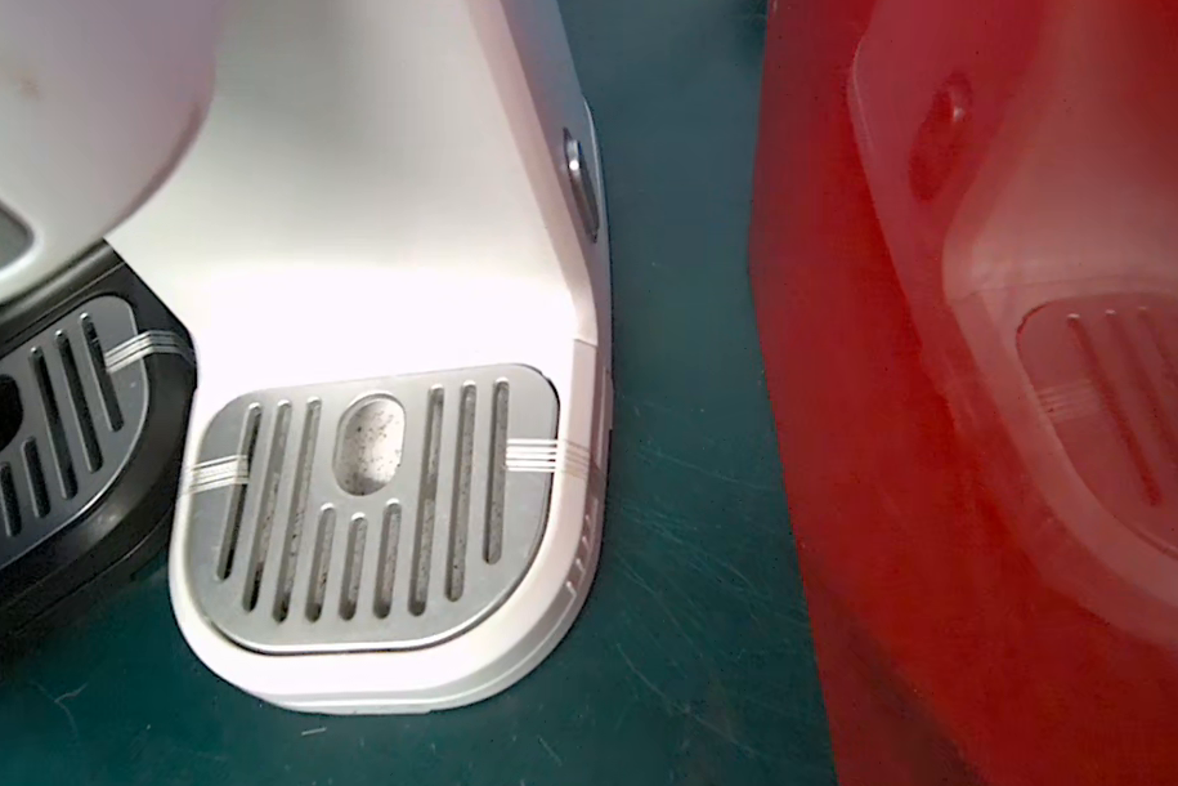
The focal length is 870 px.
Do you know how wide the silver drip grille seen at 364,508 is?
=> about 2.8 inches
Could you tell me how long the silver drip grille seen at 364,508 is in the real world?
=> about 3.9 inches
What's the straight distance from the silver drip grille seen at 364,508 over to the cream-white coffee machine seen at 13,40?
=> about 6.1 inches
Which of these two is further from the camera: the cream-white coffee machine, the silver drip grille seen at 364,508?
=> the silver drip grille
